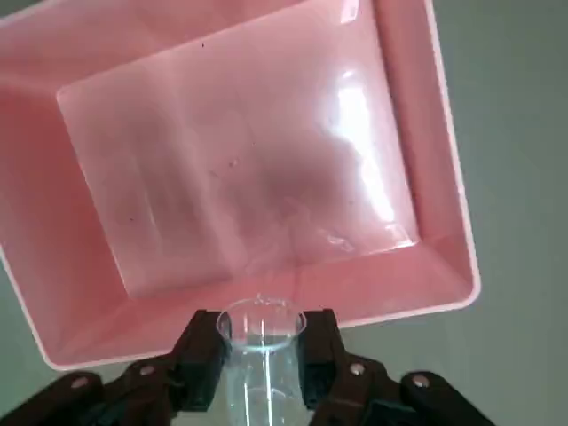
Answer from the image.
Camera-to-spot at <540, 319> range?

approx. 12.1 in

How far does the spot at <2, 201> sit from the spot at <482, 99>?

approx. 15.0 in

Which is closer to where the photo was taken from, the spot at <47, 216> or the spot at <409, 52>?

the spot at <409, 52>

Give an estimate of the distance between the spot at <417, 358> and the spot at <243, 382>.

approx. 10.2 in

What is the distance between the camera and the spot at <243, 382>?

approx. 5.0 in

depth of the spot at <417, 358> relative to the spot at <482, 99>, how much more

approx. 2.2 in

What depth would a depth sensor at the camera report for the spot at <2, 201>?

approx. 10.1 in

